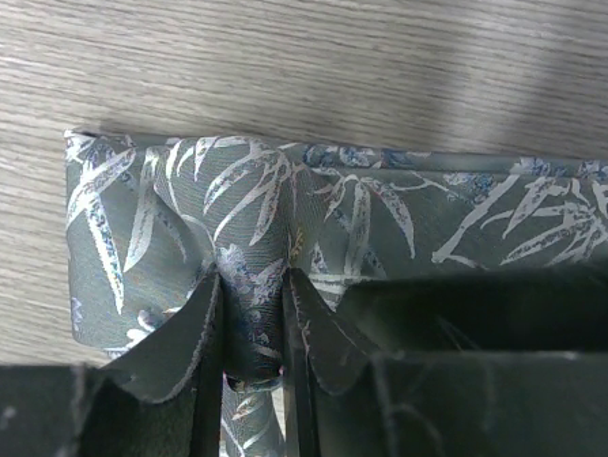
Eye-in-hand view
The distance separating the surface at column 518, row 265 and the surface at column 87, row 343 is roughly 13cm.
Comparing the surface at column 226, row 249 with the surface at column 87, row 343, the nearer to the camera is the surface at column 226, row 249.
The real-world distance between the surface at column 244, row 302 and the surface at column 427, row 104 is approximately 8cm.
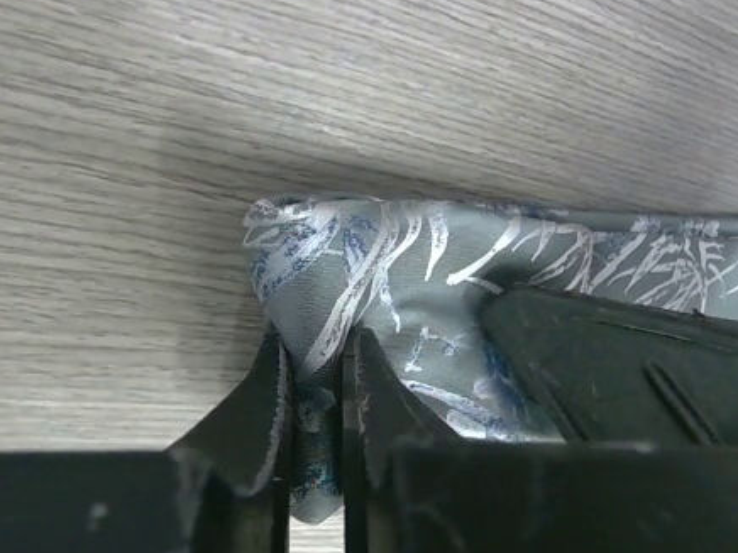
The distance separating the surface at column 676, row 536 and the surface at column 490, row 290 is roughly 13cm.
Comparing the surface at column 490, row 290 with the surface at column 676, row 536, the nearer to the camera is the surface at column 676, row 536.
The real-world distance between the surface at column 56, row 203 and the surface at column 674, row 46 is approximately 16cm.
